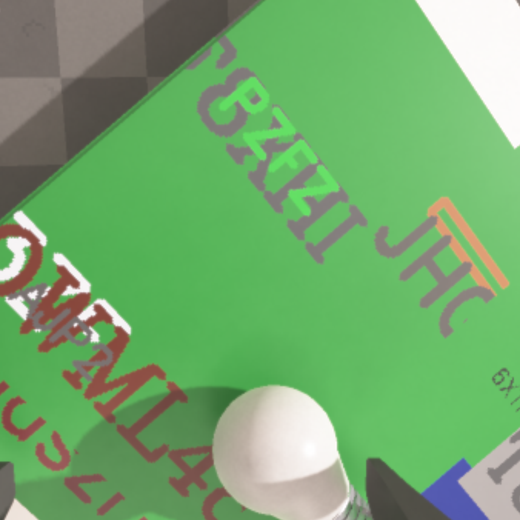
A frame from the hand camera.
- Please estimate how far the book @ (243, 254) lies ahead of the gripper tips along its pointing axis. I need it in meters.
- 0.015 meters
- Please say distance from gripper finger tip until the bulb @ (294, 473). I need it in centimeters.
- 2.1 centimeters
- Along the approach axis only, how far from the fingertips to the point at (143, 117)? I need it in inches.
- 0.5 inches
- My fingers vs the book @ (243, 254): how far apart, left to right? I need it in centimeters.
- right by 1.0 centimeters
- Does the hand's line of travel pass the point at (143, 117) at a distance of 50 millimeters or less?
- no
